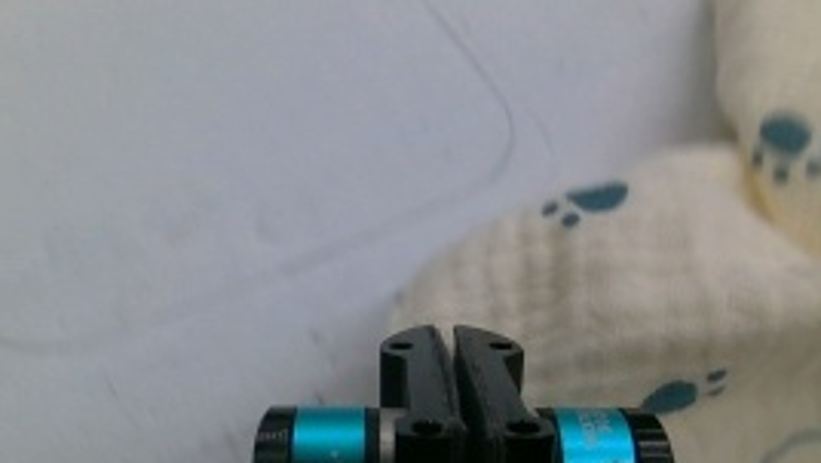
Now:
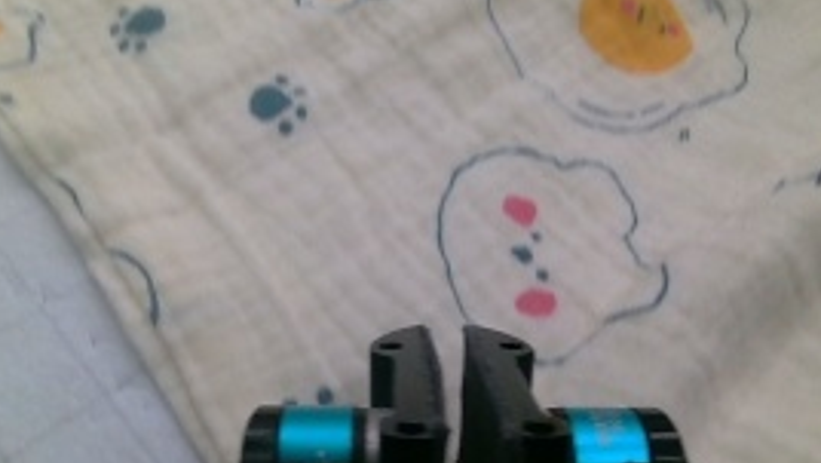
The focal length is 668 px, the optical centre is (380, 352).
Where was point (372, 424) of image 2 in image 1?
on the gripper
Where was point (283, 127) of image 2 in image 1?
hidden
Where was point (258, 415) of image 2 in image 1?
on the gripper
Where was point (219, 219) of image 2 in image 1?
out of view
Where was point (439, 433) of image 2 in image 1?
on the gripper
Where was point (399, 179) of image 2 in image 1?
out of view
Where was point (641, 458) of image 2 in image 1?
on the gripper
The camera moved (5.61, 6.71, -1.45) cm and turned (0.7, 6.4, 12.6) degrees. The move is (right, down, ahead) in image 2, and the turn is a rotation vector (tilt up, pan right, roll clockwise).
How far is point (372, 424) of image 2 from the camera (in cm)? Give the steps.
In image 1: it moves with the camera, so can't triangulate
Estimated depth ≈ 8.0 cm
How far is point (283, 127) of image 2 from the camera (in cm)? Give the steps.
In image 1: hidden, so can't triangulate
Estimated depth ≈ 15.6 cm
